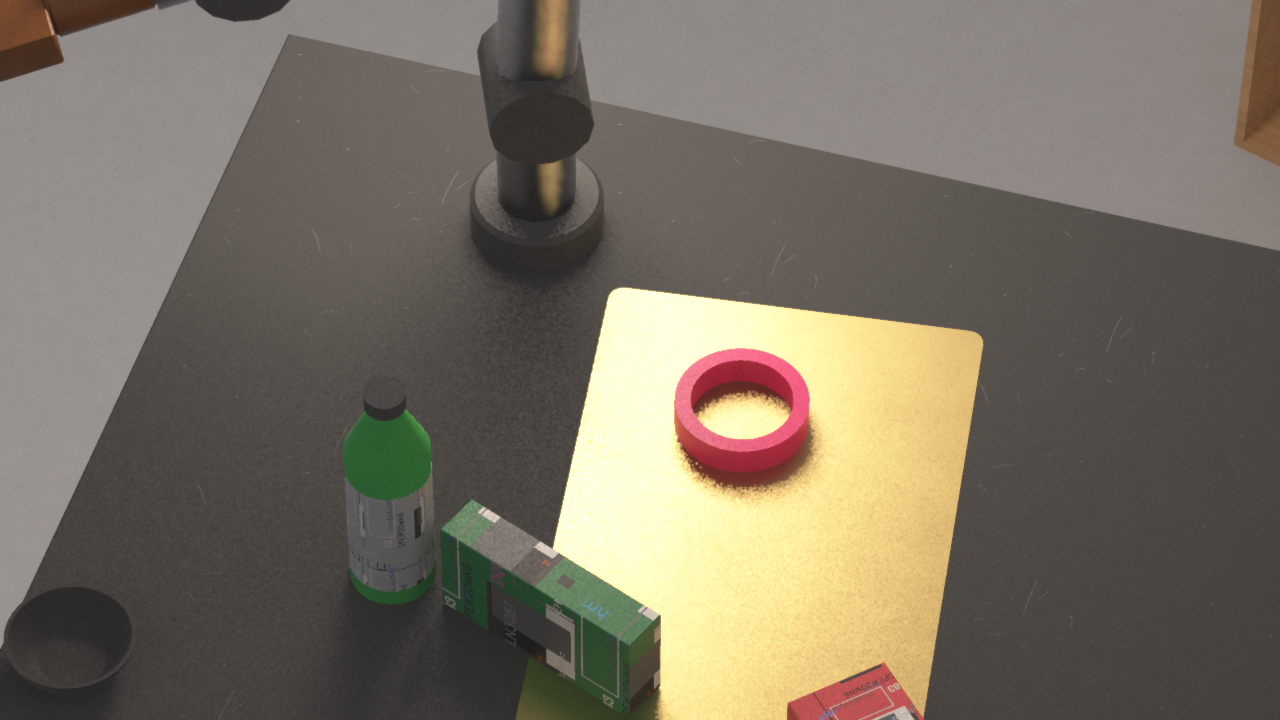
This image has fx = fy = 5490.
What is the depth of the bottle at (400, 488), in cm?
384.9
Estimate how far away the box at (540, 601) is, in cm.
387.9
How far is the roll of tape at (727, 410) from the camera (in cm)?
401.5
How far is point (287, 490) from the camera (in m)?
4.007
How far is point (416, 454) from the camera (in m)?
3.836
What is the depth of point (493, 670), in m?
3.901
